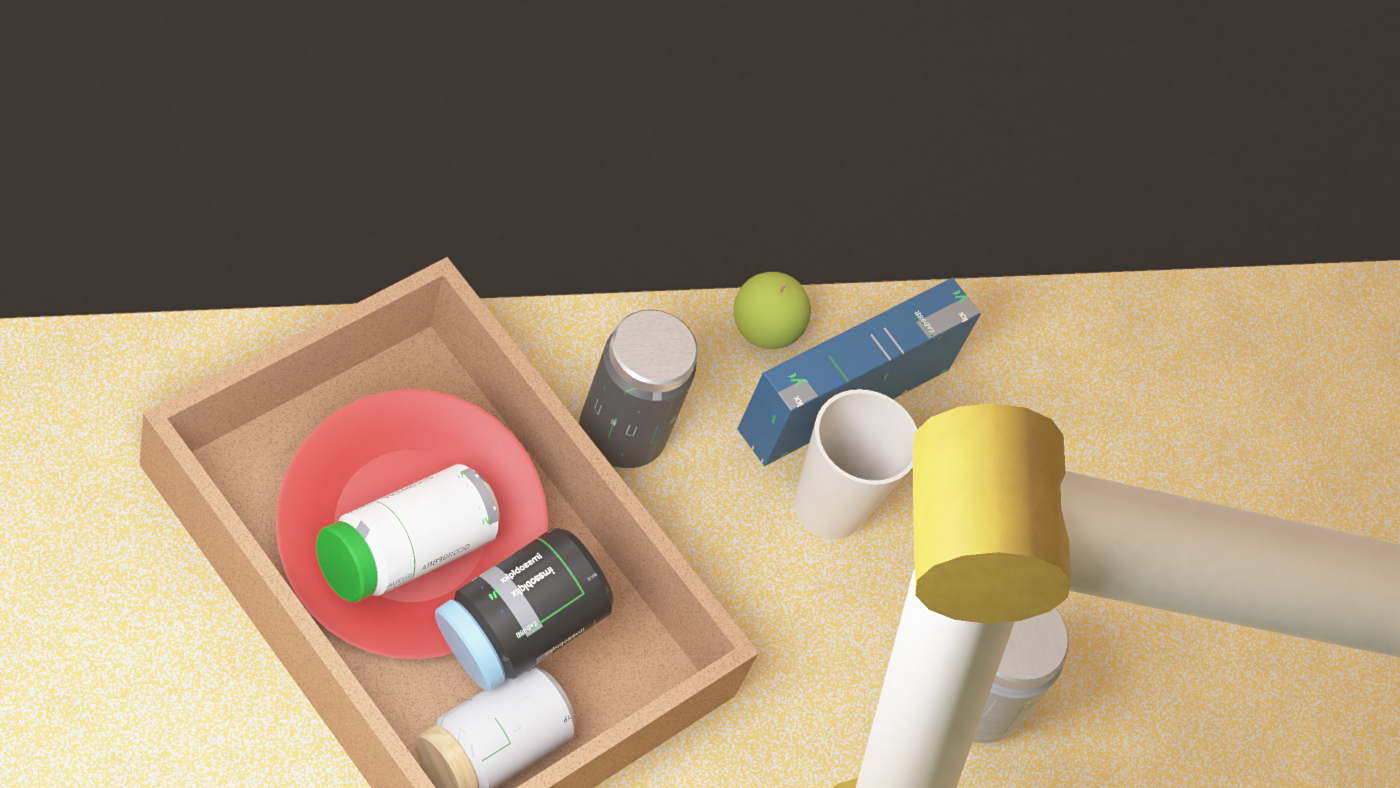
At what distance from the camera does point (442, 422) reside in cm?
190.7

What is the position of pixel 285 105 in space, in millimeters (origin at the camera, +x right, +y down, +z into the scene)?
(-447, -311, 2881)

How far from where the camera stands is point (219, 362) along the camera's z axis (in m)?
1.978

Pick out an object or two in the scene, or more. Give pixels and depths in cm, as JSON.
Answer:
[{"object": "box", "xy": [858, 363], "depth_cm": 199.5}]

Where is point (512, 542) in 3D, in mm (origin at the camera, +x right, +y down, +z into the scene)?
(-134, 106, 1905)

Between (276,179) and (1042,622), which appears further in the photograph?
(276,179)

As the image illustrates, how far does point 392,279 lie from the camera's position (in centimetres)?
279.8

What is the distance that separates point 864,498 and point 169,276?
105.9 centimetres

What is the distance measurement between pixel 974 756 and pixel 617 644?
274 mm

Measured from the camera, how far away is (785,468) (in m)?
2.037

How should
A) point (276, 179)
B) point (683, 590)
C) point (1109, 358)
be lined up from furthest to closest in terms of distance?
point (276, 179), point (1109, 358), point (683, 590)

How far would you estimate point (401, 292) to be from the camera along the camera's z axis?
1954mm

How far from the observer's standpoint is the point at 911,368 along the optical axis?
2.052 m

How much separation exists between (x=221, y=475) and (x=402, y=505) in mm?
175

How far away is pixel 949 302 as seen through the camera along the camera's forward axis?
2041 millimetres

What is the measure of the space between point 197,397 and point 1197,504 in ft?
2.555

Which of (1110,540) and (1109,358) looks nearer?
(1110,540)

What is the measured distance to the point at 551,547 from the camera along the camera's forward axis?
1825 millimetres
